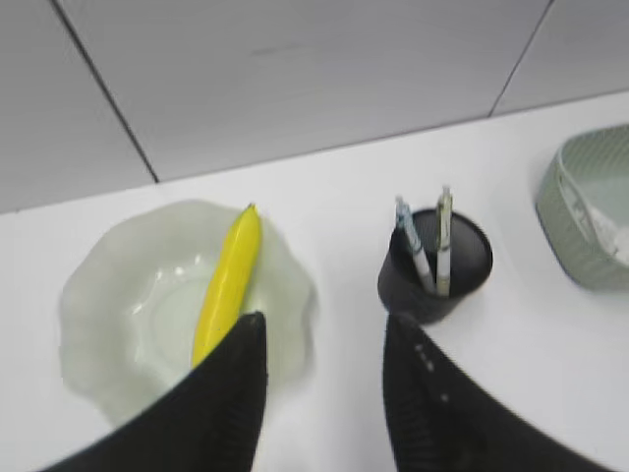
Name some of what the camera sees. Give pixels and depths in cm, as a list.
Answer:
- plate [108,324]: 44.5 cm
- banana [229,279]: 42.8 cm

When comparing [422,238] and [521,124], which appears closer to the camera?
[422,238]

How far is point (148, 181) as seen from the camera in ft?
1.747

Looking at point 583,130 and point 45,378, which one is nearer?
point 45,378

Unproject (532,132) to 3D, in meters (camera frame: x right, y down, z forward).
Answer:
(0.253, -0.100, 0.568)

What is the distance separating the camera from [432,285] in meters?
0.421

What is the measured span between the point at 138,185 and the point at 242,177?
0.113 metres

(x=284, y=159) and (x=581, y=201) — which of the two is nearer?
(x=581, y=201)

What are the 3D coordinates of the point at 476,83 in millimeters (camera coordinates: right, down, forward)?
(173, -144, 521)

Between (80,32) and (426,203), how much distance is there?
1.172ft

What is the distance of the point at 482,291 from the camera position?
0.478m

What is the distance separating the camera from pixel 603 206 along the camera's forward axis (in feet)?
1.697

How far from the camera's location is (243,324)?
109 millimetres

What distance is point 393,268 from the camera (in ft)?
1.264

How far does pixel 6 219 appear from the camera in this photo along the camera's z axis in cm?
51.8

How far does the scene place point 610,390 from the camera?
436 mm

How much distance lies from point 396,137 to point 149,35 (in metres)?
0.298

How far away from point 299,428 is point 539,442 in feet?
1.278
